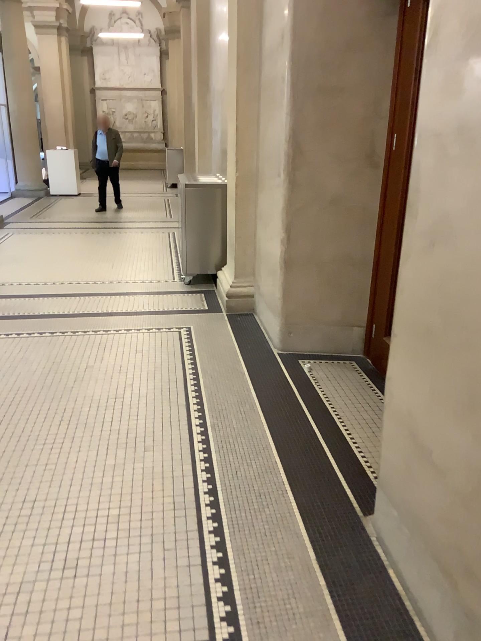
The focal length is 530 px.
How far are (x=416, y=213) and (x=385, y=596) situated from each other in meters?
1.28

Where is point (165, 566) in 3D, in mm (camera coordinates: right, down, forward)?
(-275, 895, 1926)

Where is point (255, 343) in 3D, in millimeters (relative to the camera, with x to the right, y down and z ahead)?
(104, 181, 3941)

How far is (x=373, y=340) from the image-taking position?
3568 mm

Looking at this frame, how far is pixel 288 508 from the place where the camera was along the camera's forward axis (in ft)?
7.33

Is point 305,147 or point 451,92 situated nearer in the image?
point 451,92

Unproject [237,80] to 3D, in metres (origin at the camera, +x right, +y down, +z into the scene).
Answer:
(-0.03, -1.94, 4.32)

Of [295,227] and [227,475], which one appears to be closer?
[227,475]

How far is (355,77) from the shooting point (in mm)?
3184

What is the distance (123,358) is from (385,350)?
1.76 m

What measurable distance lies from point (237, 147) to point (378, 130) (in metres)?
1.51

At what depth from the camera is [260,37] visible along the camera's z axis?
12.7 feet

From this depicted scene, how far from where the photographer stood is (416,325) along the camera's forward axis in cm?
168

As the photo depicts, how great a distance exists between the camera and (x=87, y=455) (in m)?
2.55

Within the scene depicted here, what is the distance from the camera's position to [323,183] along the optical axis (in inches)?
134

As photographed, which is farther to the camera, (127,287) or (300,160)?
(127,287)

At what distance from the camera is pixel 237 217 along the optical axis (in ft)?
15.1

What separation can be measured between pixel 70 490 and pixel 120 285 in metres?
2.89

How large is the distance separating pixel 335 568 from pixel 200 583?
0.49 m

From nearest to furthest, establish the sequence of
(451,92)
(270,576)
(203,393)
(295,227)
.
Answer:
(451,92) → (270,576) → (203,393) → (295,227)

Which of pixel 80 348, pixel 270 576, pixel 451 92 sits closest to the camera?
pixel 451 92

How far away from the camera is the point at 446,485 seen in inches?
59.9

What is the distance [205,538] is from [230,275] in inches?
116
